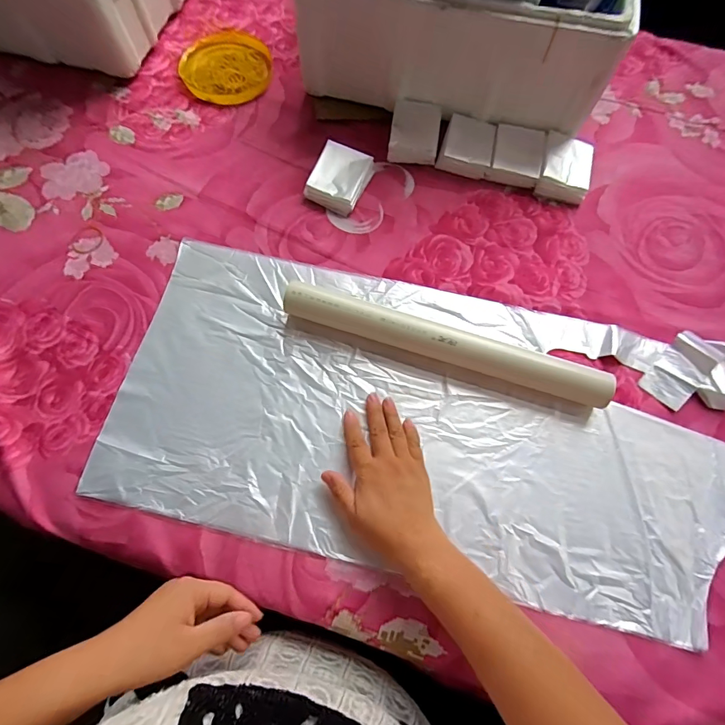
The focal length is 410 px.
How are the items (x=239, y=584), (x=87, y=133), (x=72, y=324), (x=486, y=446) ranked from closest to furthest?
(x=239, y=584), (x=486, y=446), (x=72, y=324), (x=87, y=133)

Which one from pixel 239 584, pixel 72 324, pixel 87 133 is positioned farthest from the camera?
pixel 87 133

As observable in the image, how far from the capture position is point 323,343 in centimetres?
46.9

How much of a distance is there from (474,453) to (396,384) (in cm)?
11.0

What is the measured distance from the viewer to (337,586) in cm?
38.5

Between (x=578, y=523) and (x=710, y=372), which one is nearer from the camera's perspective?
(x=578, y=523)

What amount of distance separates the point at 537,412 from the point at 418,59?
0.46 meters

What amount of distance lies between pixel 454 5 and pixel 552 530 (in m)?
0.56

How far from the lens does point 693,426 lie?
0.43 metres

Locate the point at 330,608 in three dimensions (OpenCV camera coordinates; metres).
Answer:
(-0.029, 0.229, 0.380)

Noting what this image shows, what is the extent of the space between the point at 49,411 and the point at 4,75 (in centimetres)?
52.8

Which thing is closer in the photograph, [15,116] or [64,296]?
[64,296]

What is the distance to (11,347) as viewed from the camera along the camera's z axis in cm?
46.0

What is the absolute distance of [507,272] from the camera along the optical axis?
1.646 ft

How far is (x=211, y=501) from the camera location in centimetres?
40.8

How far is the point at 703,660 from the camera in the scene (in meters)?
0.36

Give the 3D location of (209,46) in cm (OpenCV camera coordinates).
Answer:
(-22.8, -47.1, 60.7)

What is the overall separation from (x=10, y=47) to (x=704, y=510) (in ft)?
3.50

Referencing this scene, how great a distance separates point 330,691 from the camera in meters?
0.32

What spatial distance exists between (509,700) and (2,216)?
29.04 inches

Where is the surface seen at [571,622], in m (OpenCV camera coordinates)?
(0.191, 0.238, 0.374)

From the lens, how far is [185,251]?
1.657ft

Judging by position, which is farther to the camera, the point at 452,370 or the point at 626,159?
the point at 626,159
